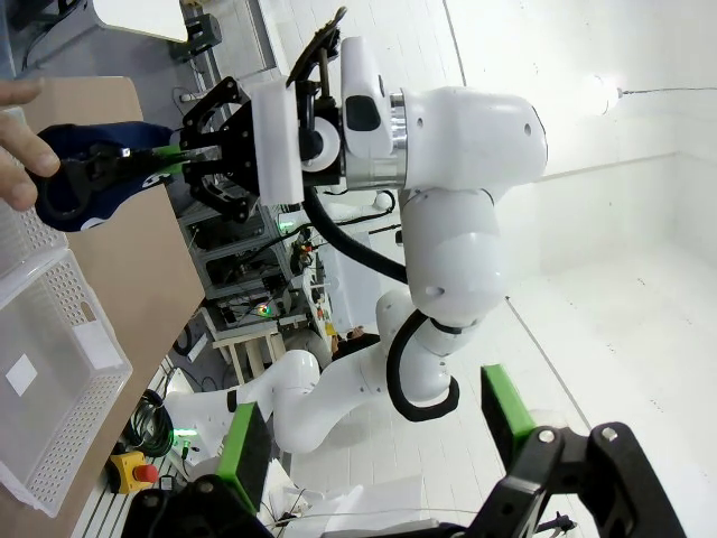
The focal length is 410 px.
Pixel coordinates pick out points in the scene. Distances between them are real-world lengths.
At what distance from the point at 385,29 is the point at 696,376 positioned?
3820 millimetres

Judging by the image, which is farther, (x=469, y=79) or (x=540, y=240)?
(x=540, y=240)

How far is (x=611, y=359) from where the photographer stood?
8.920 feet

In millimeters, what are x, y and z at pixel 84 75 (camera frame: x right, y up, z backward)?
(-1515, 1100, -1675)

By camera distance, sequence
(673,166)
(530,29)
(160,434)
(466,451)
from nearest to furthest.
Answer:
(160,434) → (466,451) → (530,29) → (673,166)

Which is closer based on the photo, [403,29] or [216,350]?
[216,350]

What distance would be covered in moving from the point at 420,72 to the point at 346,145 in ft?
11.67

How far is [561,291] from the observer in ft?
12.20

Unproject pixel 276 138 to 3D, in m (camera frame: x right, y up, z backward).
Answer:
(-0.050, 0.082, -0.229)

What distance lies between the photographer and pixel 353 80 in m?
0.25

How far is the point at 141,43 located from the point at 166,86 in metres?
0.41

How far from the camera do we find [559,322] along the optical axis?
3.34 m

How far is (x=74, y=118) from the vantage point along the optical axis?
0.57 m

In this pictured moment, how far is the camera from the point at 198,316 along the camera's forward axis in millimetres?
2611

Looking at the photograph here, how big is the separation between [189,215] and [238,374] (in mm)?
1155

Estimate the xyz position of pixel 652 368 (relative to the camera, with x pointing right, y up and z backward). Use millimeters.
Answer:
(2209, -697, -2456)

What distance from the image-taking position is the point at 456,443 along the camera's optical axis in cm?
250.4

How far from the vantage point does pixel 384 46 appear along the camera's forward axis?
128.02 inches

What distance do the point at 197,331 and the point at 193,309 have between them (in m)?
1.77

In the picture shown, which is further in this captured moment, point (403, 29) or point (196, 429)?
point (403, 29)

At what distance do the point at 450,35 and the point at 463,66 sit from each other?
1.041ft

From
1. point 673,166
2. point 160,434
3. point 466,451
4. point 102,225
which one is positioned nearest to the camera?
point 102,225

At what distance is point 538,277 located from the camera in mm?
4099
